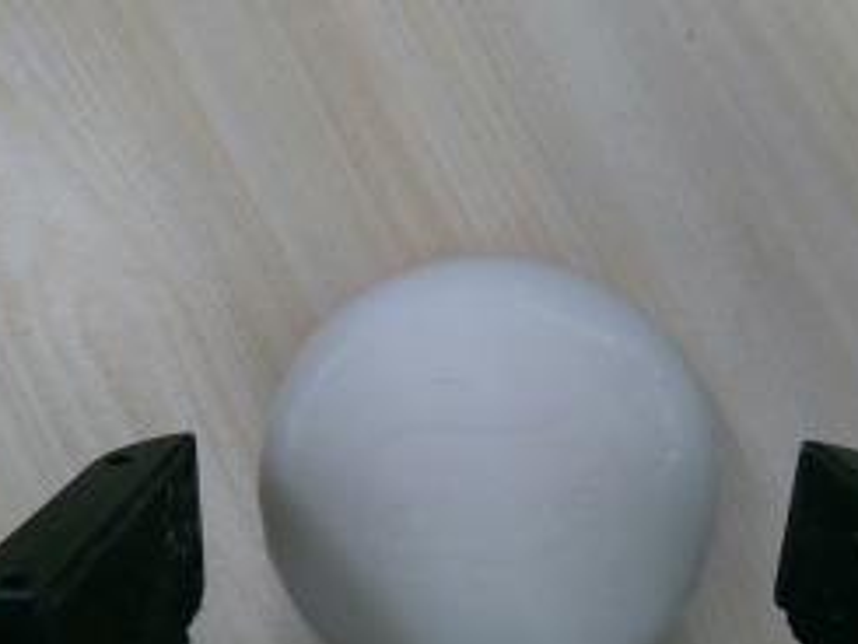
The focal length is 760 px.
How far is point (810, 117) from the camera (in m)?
0.136
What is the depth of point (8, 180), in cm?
13.9
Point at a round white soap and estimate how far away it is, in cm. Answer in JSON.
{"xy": [492, 442], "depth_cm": 10.4}
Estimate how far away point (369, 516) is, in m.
0.105
